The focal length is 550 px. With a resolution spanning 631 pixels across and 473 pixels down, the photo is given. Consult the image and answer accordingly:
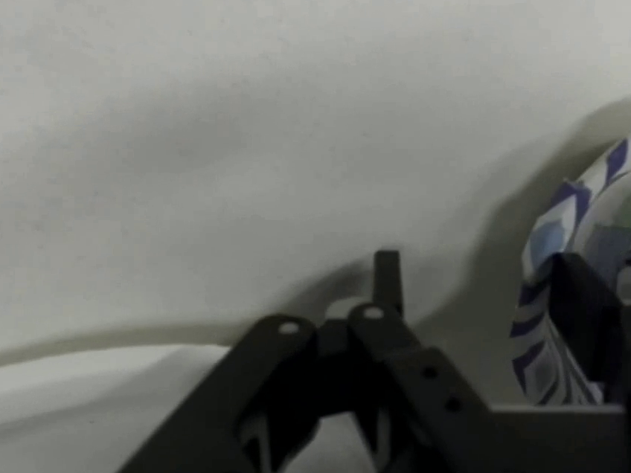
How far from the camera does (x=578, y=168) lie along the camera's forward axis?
18.5cm

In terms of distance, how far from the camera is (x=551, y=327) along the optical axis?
16.5 cm

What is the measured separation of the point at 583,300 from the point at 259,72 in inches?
3.89

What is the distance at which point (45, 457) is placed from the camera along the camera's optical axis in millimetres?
156

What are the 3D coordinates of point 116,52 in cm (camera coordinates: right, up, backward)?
(-4.1, 3.8, -11.7)

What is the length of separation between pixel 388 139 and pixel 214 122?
48 mm

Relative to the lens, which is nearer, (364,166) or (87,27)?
(87,27)

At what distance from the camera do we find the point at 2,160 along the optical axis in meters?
0.12

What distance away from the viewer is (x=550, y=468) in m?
0.07

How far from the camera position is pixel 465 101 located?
154 millimetres

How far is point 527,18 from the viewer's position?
0.489ft

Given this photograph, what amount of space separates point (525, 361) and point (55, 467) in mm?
139

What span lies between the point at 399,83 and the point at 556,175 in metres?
0.08

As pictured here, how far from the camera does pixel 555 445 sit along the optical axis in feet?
0.27

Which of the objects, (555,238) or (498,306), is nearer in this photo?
(555,238)

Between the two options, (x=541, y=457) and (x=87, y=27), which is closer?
(x=541, y=457)

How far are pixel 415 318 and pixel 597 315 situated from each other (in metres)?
0.07

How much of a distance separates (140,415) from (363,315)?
3.09 inches

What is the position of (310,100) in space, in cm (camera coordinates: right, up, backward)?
(-0.1, 3.4, -13.7)

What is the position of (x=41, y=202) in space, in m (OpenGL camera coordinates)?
(-0.059, 0.007, -0.126)

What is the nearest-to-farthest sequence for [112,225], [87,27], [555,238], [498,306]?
[87,27], [112,225], [555,238], [498,306]

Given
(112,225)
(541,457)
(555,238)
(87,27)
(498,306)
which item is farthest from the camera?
(498,306)

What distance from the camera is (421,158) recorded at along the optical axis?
15.8 cm
